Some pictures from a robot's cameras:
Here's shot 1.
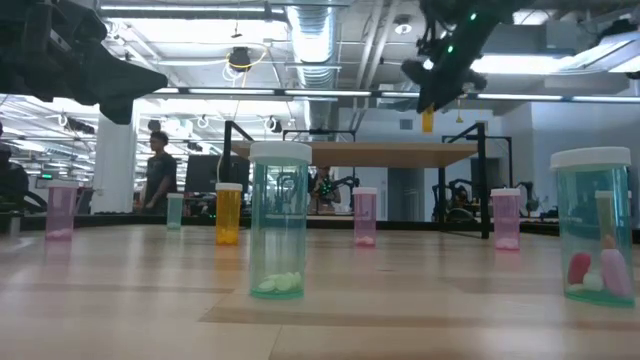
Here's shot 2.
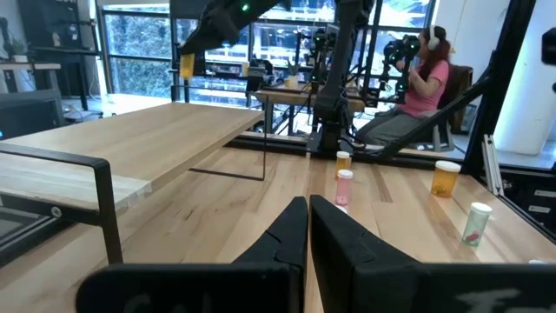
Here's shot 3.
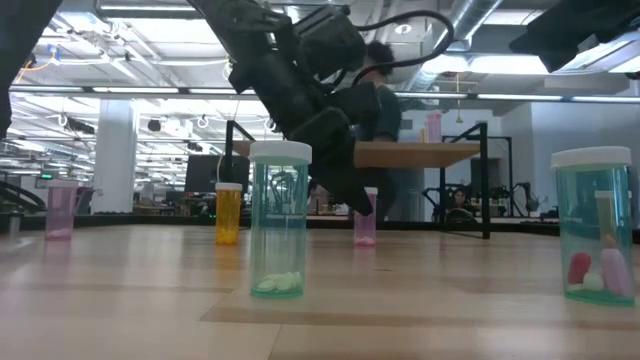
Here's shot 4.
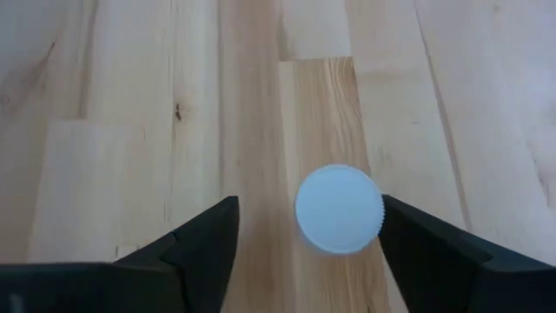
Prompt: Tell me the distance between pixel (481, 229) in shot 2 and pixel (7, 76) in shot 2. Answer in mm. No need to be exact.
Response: 4315 millimeters

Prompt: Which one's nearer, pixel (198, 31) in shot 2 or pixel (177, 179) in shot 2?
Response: pixel (198, 31) in shot 2

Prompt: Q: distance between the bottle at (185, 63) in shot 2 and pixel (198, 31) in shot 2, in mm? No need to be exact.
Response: 60 millimeters

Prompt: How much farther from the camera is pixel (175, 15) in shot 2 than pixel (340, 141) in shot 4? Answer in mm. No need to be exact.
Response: 3775 millimeters

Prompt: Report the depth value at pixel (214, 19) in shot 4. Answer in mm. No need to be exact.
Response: 173 millimeters

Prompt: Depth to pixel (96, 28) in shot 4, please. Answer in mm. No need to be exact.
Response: 173 millimeters

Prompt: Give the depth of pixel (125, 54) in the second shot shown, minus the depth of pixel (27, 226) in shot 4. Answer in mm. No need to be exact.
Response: 4036 millimeters

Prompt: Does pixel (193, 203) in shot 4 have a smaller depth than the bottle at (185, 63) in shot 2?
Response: yes

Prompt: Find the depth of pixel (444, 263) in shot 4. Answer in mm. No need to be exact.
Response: 67 millimeters

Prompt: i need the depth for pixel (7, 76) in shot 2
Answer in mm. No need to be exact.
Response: 3036 millimeters

